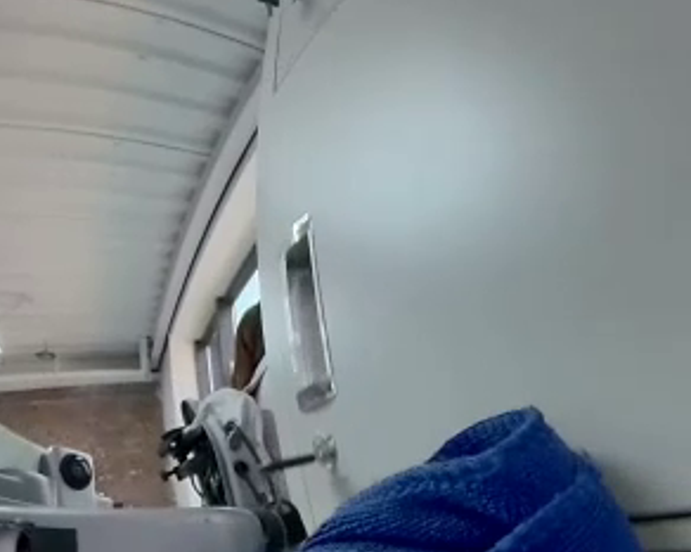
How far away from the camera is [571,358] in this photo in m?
0.08

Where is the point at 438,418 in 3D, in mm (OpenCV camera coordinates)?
(31, 49, 116)

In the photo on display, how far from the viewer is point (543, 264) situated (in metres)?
0.09

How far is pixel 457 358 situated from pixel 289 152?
214 mm

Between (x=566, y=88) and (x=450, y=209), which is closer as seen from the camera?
(x=566, y=88)

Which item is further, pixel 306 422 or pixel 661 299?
pixel 306 422

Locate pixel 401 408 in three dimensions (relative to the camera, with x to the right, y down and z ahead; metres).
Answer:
(0.020, 0.051, 0.134)

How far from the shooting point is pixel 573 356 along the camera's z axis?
3.14 inches

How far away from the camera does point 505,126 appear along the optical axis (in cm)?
11.7

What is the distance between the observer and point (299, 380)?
8.18 inches

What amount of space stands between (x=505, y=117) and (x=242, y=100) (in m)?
2.06

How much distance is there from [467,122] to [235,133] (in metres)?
2.06

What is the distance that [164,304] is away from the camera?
11.173ft

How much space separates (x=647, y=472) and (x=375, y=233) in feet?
0.46

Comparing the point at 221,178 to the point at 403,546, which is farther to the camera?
the point at 221,178

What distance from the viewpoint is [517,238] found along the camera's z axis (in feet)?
0.34

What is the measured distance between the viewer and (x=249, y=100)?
1819mm

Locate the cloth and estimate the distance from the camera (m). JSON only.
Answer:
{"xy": [462, 527], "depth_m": 0.068}
